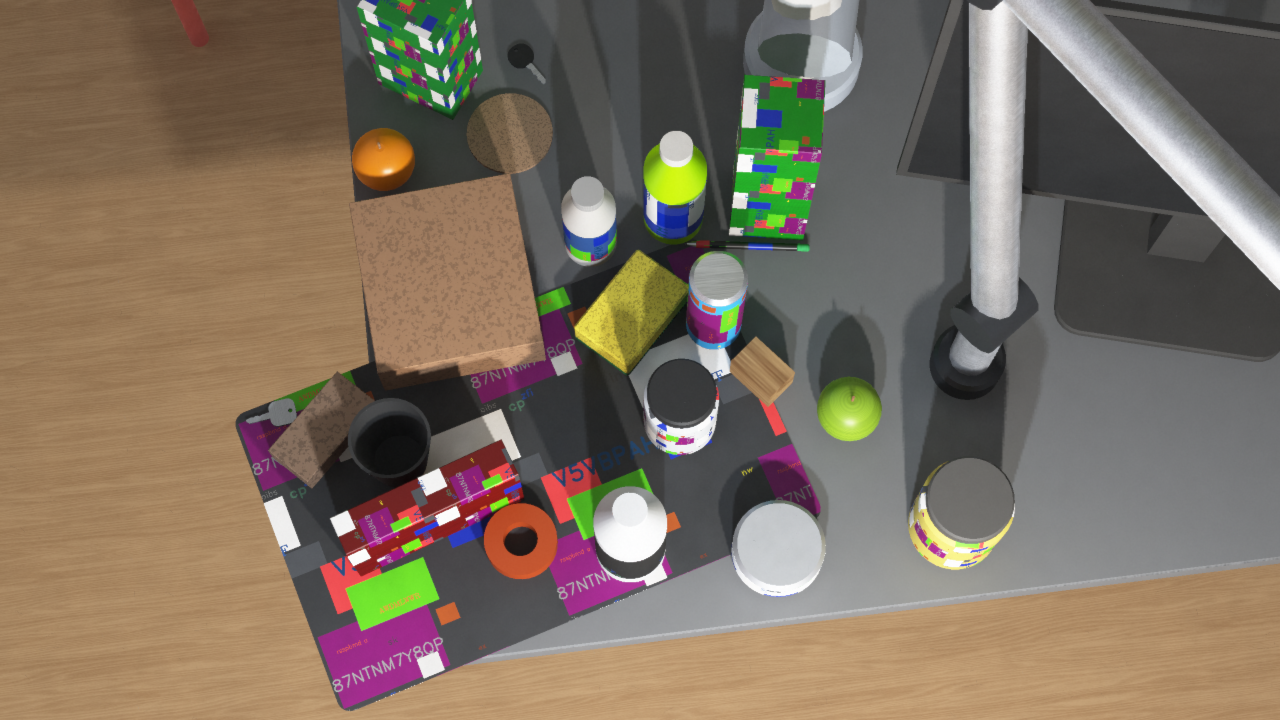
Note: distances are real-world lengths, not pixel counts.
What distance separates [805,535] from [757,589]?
0.066 m

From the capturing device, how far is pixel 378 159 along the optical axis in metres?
1.888

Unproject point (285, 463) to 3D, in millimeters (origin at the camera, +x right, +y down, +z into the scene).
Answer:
(-328, 96, 1823)

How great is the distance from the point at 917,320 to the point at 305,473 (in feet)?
1.966

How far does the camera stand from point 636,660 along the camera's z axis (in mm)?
2629

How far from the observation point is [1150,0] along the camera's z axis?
6.567ft

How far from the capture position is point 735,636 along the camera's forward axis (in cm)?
263.9

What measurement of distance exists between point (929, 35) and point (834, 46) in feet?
0.648

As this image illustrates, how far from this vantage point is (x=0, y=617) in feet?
8.681

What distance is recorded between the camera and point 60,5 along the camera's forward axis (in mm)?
2926

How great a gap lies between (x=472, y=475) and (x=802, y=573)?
31.2cm

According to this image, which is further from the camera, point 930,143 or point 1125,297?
point 1125,297

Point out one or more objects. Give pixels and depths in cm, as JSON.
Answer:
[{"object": "box", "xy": [776, 156], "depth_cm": 173.4}]

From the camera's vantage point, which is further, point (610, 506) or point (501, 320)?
point (501, 320)

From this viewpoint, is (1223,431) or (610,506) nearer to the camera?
(610,506)

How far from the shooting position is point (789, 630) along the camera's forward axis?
2642 mm

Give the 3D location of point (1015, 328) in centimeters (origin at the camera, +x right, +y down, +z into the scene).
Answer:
(32.7, -2.7, 171.5)

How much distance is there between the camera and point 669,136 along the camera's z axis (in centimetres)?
176.9
